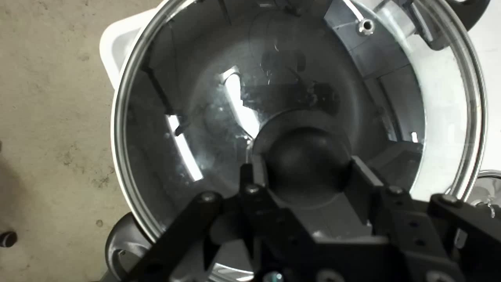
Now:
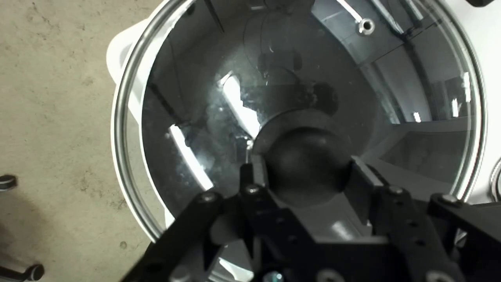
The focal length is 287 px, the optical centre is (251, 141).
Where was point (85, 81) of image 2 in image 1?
[82, 56]
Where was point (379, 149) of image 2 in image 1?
hidden
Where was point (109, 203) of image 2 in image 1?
[90, 180]
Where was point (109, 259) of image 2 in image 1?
[83, 236]
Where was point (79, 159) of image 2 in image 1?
[66, 133]
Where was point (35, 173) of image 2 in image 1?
[19, 141]
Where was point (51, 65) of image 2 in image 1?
[49, 35]
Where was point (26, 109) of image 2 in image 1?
[18, 75]
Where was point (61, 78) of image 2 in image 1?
[57, 50]
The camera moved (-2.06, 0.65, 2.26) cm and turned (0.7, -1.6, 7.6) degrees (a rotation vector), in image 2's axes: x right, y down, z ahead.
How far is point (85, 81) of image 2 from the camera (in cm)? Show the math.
In image 1: (82, 56)
Lens distortion: small
With the camera's turn undone = (82, 56) rotated by (-0.7, 1.6, -7.6) degrees = (84, 83)
Parallax in y = 83 - 81 = 2 px, too small to triangulate
Estimated depth ≈ 117.3 cm
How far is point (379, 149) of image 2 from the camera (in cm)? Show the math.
In image 1: hidden, so can't triangulate
Estimated depth ≈ 21.4 cm
